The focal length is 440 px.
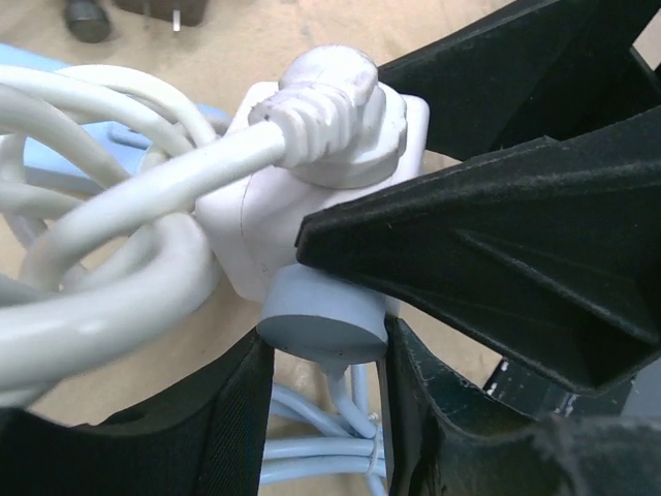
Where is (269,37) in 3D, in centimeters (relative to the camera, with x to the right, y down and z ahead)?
(-3.4, -11.6, 24.8)

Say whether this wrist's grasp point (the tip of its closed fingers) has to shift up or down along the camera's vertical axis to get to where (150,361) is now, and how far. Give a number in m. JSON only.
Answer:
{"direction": "down", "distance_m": 0.023}

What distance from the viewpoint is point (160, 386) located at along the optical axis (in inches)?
7.69

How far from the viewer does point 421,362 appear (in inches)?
4.14

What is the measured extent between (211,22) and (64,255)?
0.191 meters

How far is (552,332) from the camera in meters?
0.106

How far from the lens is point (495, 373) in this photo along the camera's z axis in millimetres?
279

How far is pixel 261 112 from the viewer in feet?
0.280

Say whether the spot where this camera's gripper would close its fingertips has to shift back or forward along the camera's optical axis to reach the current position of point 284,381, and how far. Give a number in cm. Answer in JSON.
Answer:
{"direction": "forward", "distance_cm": 7.2}

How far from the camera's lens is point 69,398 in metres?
0.181

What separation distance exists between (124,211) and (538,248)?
0.265ft

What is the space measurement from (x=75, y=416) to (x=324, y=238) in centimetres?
14.6

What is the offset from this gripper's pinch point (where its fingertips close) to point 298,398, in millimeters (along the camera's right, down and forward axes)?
(-15, 41, 50)

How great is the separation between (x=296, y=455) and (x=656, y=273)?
0.149 metres

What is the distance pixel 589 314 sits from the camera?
10.1 centimetres

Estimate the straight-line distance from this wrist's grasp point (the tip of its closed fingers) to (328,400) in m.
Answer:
0.096

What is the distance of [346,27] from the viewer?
0.893 feet

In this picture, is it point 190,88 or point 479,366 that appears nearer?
point 190,88

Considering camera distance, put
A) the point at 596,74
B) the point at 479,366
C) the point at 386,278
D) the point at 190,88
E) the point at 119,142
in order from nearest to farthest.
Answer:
the point at 386,278
the point at 596,74
the point at 119,142
the point at 190,88
the point at 479,366

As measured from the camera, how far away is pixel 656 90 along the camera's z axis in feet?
0.375

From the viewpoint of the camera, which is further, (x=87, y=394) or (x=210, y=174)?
(x=87, y=394)

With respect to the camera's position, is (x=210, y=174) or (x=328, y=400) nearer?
(x=210, y=174)

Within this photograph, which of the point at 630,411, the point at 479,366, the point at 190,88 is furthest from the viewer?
the point at 630,411

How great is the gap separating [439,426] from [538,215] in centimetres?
4.4

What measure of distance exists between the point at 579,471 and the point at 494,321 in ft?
0.254

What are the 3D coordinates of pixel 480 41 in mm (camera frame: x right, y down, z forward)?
(44, -60, 126)

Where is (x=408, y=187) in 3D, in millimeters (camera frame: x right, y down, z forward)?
(16, -12, 90)
